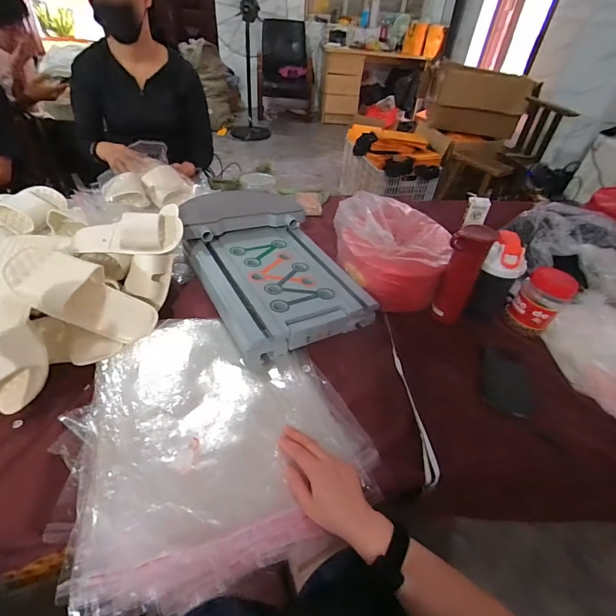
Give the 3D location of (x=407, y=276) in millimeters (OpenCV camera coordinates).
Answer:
(228, -72, 800)

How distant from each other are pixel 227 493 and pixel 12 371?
0.419m

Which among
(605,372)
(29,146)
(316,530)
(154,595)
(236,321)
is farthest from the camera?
(29,146)

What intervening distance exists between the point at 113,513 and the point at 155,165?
105.5cm

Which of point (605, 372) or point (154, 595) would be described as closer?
point (154, 595)

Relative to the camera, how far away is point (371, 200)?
847mm

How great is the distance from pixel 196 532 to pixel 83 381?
1.160ft

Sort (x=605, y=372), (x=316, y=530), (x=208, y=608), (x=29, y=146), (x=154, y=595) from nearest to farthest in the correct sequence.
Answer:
(x=154, y=595)
(x=316, y=530)
(x=208, y=608)
(x=605, y=372)
(x=29, y=146)

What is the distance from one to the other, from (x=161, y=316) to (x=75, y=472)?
0.364 metres

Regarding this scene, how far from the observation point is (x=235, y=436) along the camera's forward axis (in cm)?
51.9

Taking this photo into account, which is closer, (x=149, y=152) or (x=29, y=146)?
(x=149, y=152)

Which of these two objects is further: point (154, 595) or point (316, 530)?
point (316, 530)

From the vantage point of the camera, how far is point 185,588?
0.406 m

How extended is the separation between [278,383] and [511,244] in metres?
0.552

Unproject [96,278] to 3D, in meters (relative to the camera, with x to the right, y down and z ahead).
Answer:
(-0.418, -0.059, 0.693)

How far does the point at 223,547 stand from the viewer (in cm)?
43.1

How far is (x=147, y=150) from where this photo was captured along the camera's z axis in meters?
1.168

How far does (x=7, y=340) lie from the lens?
602 millimetres

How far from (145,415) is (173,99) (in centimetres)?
123.8

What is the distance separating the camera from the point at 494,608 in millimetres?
408

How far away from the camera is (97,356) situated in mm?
642

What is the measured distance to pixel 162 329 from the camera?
67.6cm

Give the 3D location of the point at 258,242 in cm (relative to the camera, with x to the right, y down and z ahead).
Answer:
(-13.0, -17.1, 91.8)
